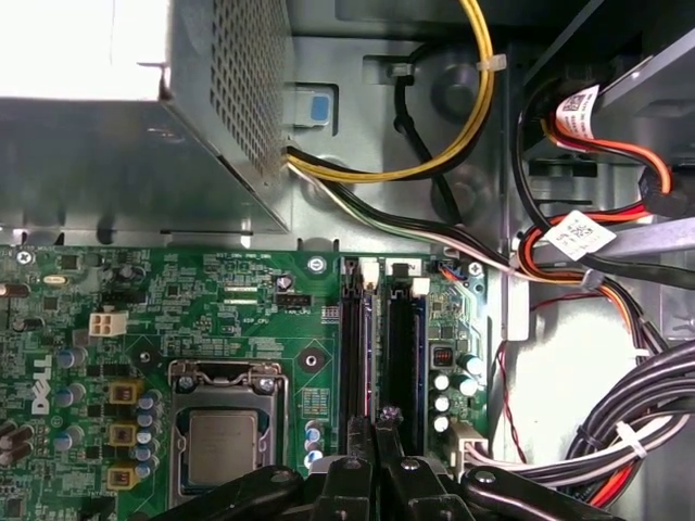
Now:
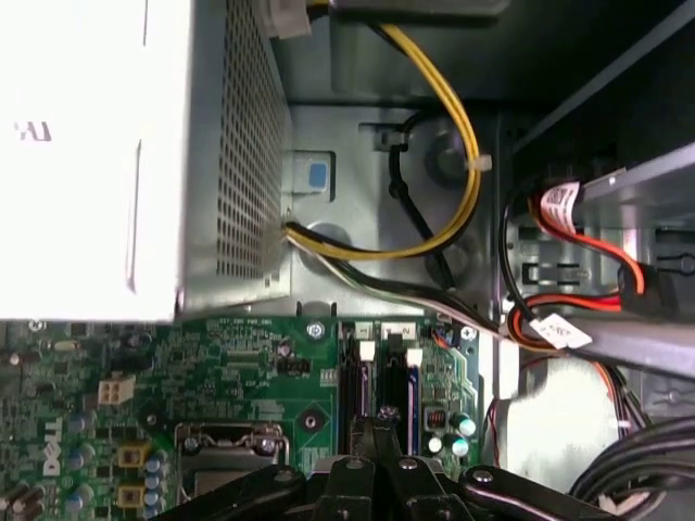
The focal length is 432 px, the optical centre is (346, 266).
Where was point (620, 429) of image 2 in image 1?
[638, 357]
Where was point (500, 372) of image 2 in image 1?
[508, 314]
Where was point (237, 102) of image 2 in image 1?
out of view
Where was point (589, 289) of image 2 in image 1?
hidden
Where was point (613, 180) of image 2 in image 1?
[636, 74]
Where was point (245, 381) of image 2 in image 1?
[243, 318]
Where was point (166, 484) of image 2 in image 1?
[160, 424]
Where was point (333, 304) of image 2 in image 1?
[336, 240]
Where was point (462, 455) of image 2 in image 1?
[469, 395]
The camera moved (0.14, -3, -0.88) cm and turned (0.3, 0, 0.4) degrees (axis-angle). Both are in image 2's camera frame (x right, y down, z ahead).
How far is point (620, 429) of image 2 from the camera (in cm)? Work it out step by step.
Same point in image 1: (638, 357)
Lens distortion: small
With the camera's turn undone = (638, 357) rotated by (-0.3, 0, -0.4) degrees = (639, 357)
Shift in y = 357 − 429 = -72 px
Pixels from centre = 357 − 266 = 91 px
Depth = (focal length × move down − pixels from centre × move ahead) / shift = (432 × (-3) − 91 × (-0.88)) / (-72) = (-1296 − (-80.08)) / (-72) = -1215.92 / (-72) = 16.9 cm
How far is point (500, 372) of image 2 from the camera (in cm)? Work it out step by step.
Same point in image 1: (508, 314)
Lens distortion: small
With the camera's turn undone = (508, 314) rotated by (-0.3, 0, -0.4) degrees = (508, 315)
Shift in y = 315 − 372 = -57 px
Pixels from centre = 315 − 266 = 49 px
Depth = (focal length × move down − pixels from centre × move ahead) / shift = (432 × (-3) − 49 × (-0.88)) / (-57) = (-1296 − (-43.12)) / (-57) = -1252.88 / (-57) = 22.0 cm
